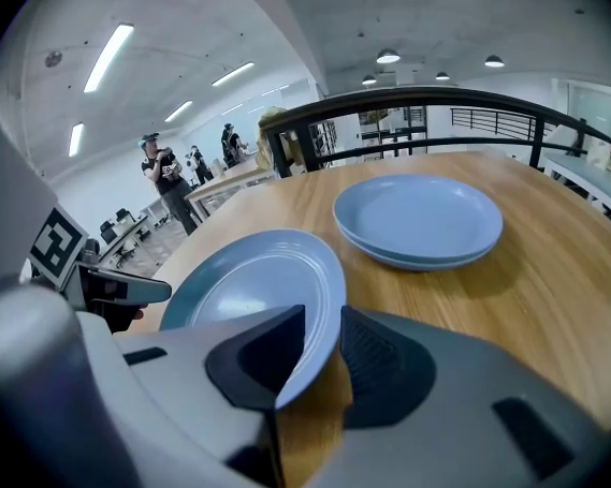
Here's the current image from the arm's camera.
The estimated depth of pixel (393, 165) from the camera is 0.434 m.
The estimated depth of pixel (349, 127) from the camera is 5.031 m.
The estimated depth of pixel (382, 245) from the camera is 0.205 m.
